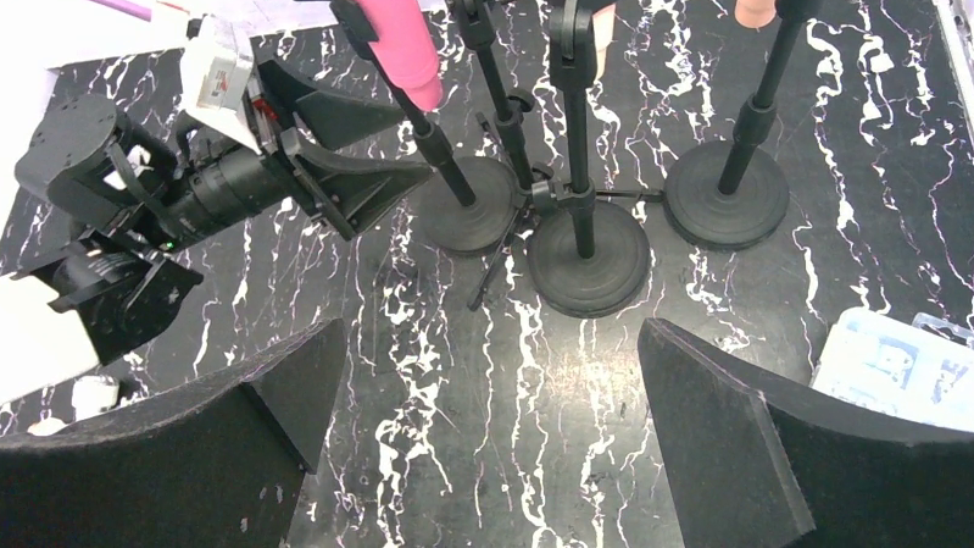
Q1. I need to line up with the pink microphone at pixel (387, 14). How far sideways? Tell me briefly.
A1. From here, 4.9 cm left.

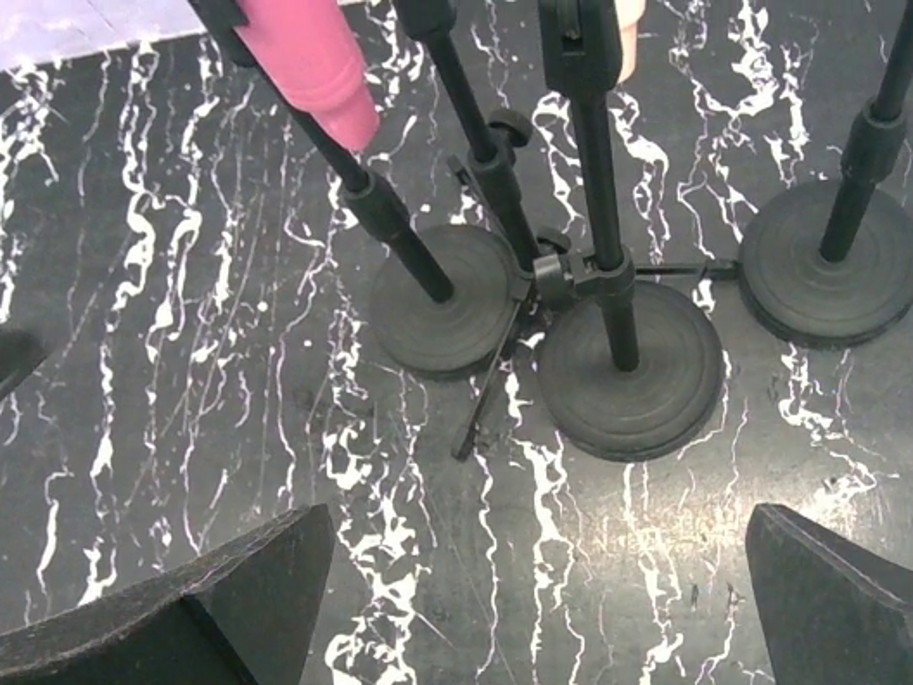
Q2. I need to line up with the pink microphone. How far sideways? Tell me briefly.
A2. From here, 7.3 cm left.

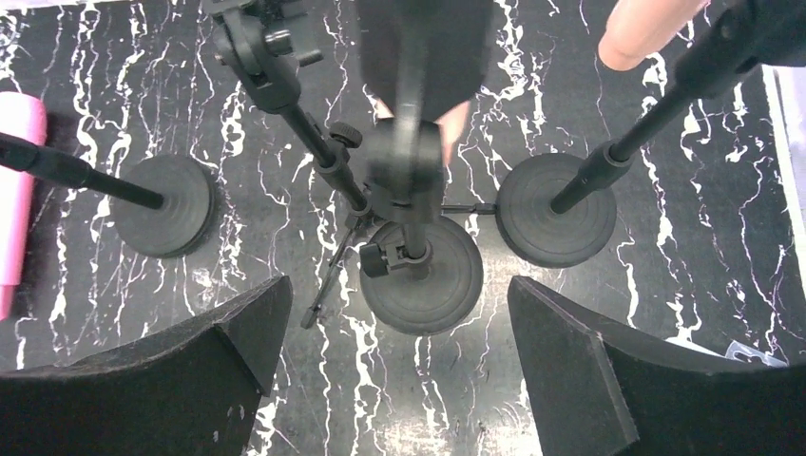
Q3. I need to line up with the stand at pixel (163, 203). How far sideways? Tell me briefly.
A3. From here, 23.7 cm left.

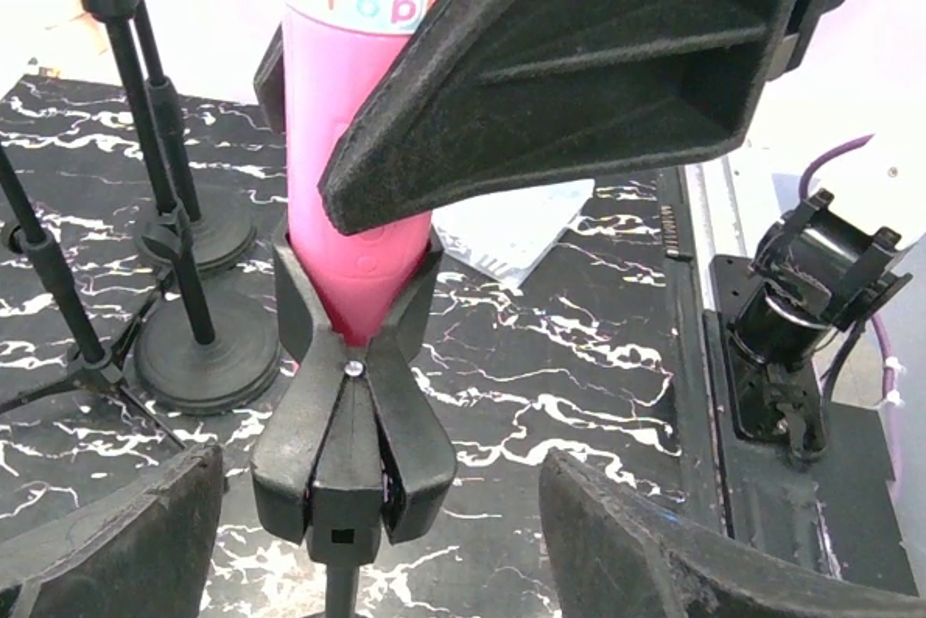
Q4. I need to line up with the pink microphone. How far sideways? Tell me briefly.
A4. From here, 0.5 cm left.

